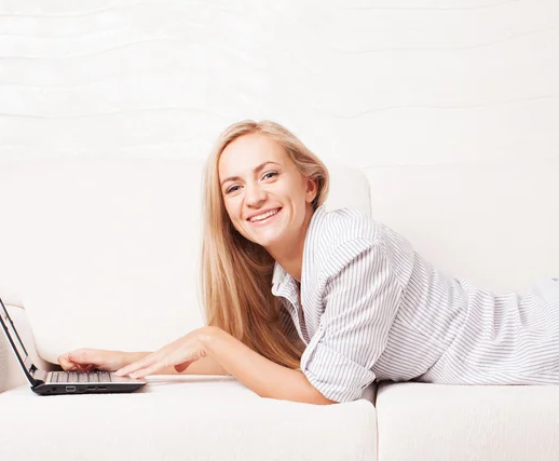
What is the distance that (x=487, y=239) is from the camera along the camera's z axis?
2.08 m

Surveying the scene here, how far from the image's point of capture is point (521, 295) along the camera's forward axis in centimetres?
203

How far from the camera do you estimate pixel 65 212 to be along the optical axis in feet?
6.90

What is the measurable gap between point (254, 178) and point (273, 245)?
0.49 feet

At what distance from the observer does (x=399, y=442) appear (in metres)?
1.34

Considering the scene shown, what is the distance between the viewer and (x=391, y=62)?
2.55 m

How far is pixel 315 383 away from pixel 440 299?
1.36 feet

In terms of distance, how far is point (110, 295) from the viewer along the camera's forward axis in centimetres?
201

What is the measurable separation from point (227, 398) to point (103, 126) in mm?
1422

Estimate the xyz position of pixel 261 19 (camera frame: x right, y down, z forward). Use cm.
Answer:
(-6, -68, 258)

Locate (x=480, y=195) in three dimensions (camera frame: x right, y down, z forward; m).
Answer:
(0.54, -0.09, 2.13)

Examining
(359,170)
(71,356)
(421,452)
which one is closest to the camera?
(421,452)

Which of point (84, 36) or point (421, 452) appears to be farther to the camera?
point (84, 36)

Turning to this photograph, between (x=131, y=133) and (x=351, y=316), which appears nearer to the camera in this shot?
(x=351, y=316)

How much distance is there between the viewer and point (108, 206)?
2106 mm

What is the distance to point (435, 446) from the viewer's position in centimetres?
133

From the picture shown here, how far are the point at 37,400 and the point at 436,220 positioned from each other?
1136 mm

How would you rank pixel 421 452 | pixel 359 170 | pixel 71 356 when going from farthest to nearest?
pixel 359 170 → pixel 71 356 → pixel 421 452

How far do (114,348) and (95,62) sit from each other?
1089 millimetres

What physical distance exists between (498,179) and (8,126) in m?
1.58

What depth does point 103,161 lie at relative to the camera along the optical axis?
2186mm

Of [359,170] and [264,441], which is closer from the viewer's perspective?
[264,441]

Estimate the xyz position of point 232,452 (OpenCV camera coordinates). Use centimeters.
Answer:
(-8, 37, 134)
